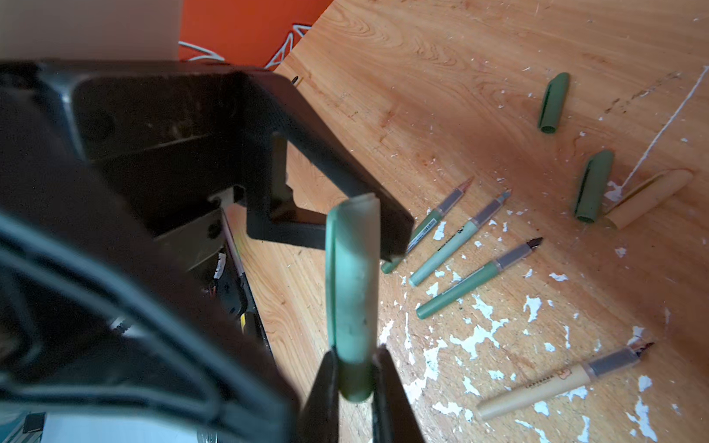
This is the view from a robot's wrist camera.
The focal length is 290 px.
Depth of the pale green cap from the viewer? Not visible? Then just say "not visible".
Around 3.3in.

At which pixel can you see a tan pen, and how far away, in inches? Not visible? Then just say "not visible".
x=558, y=381, 8.5in

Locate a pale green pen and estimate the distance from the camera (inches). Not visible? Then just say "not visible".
x=458, y=239, 10.8in

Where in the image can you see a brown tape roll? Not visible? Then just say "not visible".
not visible

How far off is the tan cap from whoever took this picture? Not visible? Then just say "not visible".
Around 8.3in.

